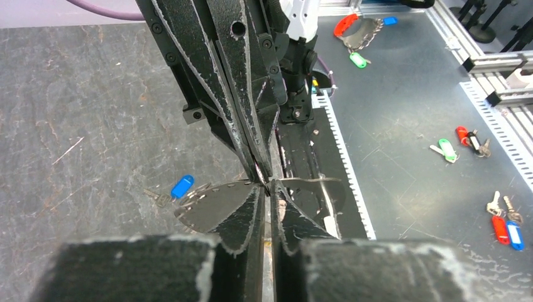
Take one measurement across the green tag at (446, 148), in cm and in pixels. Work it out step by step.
Actual size ≈ 4.8 cm
Edge pixels: (442, 139), (453, 160)
Apparent size = √((453 − 442)² + (160 − 139)²) = 24 px
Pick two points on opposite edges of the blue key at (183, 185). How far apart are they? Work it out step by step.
Actual size ≈ 4.8 cm
Edge pixels: (173, 198), (191, 176)
Apparent size = √((191 − 173)² + (198 − 176)²) = 28 px
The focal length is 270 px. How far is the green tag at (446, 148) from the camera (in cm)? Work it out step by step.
Depth = focal length × actual size ÷ apparent size = 270 × 4.8 ÷ 24 = 54.0 cm
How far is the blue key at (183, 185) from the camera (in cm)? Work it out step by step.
Depth = focal length × actual size ÷ apparent size = 270 × 4.8 ÷ 28 = 46.3 cm
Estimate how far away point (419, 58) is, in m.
0.69
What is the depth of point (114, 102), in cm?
56.2
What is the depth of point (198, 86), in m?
0.18
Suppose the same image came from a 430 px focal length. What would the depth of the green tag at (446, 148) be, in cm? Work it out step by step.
Depth = focal length × actual size ÷ apparent size = 430 × 4.8 ÷ 24 = 86.0 cm
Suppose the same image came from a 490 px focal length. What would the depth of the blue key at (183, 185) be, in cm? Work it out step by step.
Depth = focal length × actual size ÷ apparent size = 490 × 4.8 ÷ 28 = 84.0 cm
